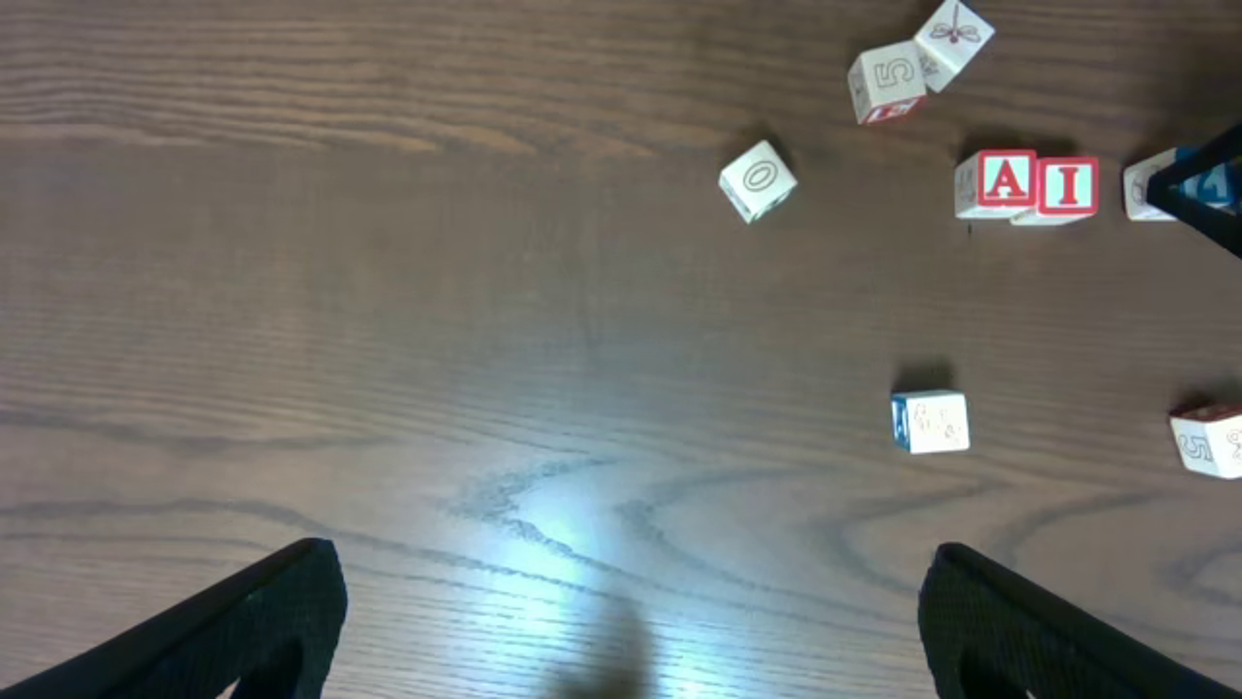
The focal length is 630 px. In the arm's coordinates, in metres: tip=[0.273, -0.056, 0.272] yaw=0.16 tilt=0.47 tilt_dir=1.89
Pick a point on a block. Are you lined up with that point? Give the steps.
Block: pixel (757, 177)
Going straight down, the gripper lands at: (661, 410)
Error right in the picture ≈ 0.052 m
Error up in the picture ≈ 0.129 m
Picture right, in the arm's axes = (cos(yaw), sin(yaw)) = (cos(0.16), sin(0.16)) = (0.987, 0.159)
Picture up, in the arm's axes = (-sin(yaw), cos(yaw)) = (-0.159, 0.987)
Move = error right × picture right + error up × picture up = 0.052 × (0.987, 0.159) + 0.129 × (-0.159, 0.987) = (0.031, 0.136) m
Goal = tip + move = (0.273, -0.056) + (0.031, 0.136) = (0.304, 0.080) m
Distance to move = √(0.031² + 0.136²) = 0.139 m
Lined up (within 0.02 m)? 0.139 ≥ 0.02, so no
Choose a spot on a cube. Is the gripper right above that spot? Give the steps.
Cube: pixel (885, 74)
Going straight down, the gripper lands at: (661, 410)
Error right in the picture ≈ 0.119 m
Error up in the picture ≈ 0.183 m
Picture right, in the arm's axes = (cos(yaw), sin(yaw)) = (cos(0.16), sin(0.16)) = (0.987, 0.159)
Picture up, in the arm's axes = (-sin(yaw), cos(yaw)) = (-0.159, 0.987)
Move = error right × picture right + error up × picture up = 0.119 × (0.987, 0.159) + 0.183 × (-0.159, 0.987) = (0.088, 0.200) m
Goal = tip + move = (0.273, -0.056) + (0.088, 0.200) = (0.361, 0.144) m
Distance to move = √(0.088² + 0.200²) = 0.219 m
Lined up (within 0.02 m)? 0.219 ≥ 0.02, so no
